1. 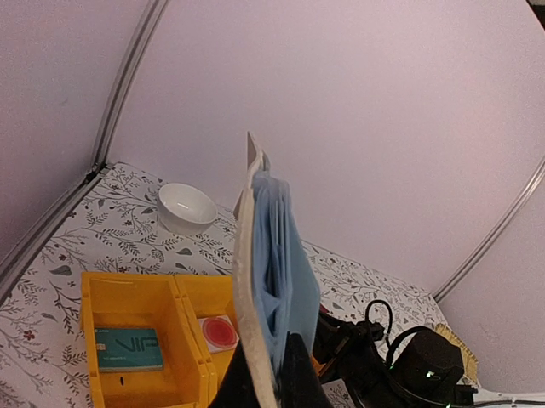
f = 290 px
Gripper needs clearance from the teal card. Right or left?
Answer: Right
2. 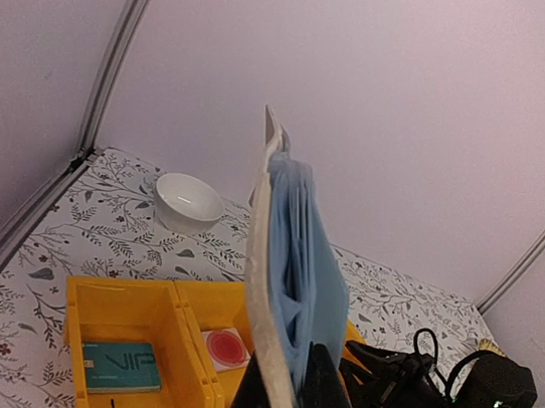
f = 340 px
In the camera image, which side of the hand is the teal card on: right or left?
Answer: Left
